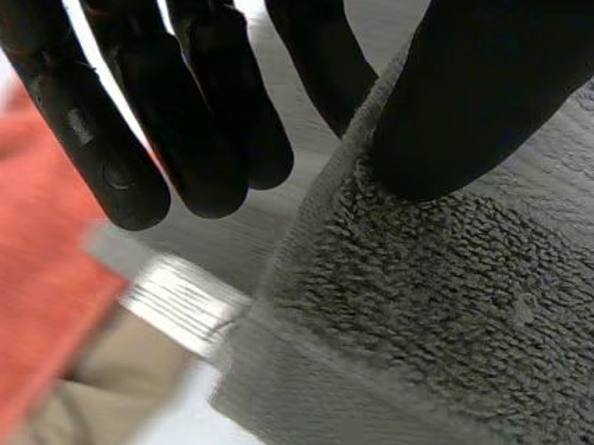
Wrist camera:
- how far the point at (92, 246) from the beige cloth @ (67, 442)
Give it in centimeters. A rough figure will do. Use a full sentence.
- The straight-line distance between the point at (92, 246) and the beige cloth @ (67, 442) is 10 cm.
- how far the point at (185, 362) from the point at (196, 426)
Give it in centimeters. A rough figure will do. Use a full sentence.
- The straight-line distance between the point at (185, 362) and the point at (196, 426) is 3 cm.
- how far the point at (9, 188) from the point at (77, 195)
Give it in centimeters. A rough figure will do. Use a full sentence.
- The straight-line distance between the point at (9, 188) and the point at (77, 195) is 4 cm.
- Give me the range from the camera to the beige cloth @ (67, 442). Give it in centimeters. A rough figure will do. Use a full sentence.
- The camera depth at the beige cloth @ (67, 442) is 26 cm.
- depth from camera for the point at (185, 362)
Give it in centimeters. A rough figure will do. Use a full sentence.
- The point at (185, 362) appears at a camera distance of 27 cm.
